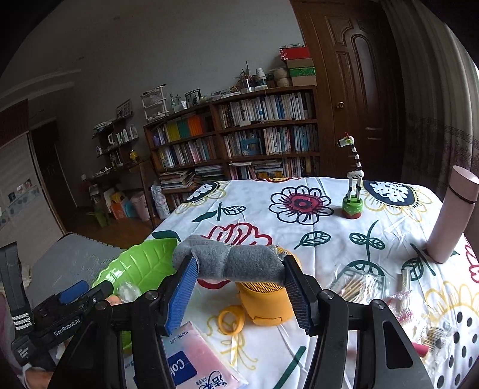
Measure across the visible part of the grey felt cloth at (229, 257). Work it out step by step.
True size: about 2.3 cm
Edge pixels: (226, 279), (231, 245)
Size in the image = sqrt((231 - 226)^2 + (279 - 245)^2) = 34 px
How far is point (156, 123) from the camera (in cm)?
151.8
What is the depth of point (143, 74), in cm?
142.1
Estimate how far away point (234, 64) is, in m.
1.194
